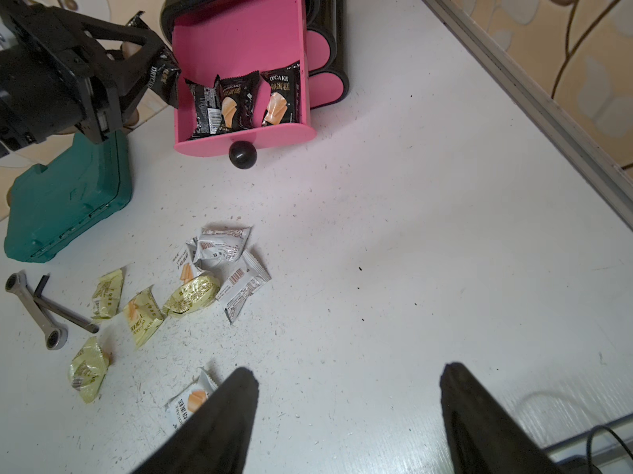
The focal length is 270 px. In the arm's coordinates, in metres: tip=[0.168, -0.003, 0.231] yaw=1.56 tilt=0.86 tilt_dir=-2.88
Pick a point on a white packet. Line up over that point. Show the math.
White packet: at (249, 277)
Spot straight below the gripper: (404, 353)
Offset right in the picture ≈ -0.205 m
Offset up in the picture ≈ 0.087 m
Picture right, in the arm's axes = (cos(yaw), sin(yaw)) = (cos(1.56), sin(1.56)) = (0.011, 1.000)
Picture up, in the arm's axes = (-sin(yaw), cos(yaw)) = (-1.000, 0.011)
Move = offset right × picture right + offset up × picture up = -0.205 × (0.011, 1.000) + 0.087 × (-1.000, 0.011) = (-0.089, -0.204) m
Target = tip + move = (0.168, -0.003) + (-0.089, -0.204) = (0.079, -0.207) m
Distance to move = √((-0.089)² + (-0.204)²) = 0.223 m
Lined up before moving (within 0.02 m)? 0.223 ≥ 0.02, so no
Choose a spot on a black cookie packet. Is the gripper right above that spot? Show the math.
Black cookie packet: at (207, 97)
Spot straight below the gripper: (404, 353)
Offset right in the picture ≈ -0.196 m
Offset up in the picture ≈ 0.259 m
Picture right, in the arm's axes = (cos(yaw), sin(yaw)) = (cos(1.56), sin(1.56)) = (0.011, 1.000)
Picture up, in the arm's axes = (-sin(yaw), cos(yaw)) = (-1.000, 0.011)
Move = offset right × picture right + offset up × picture up = -0.196 × (0.011, 1.000) + 0.259 × (-1.000, 0.011) = (-0.261, -0.193) m
Target = tip + move = (0.168, -0.003) + (-0.261, -0.193) = (-0.093, -0.196) m
Distance to move = √((-0.261)² + (-0.193)²) = 0.325 m
Lined up (within 0.02 m)? 0.325 ≥ 0.02, so no
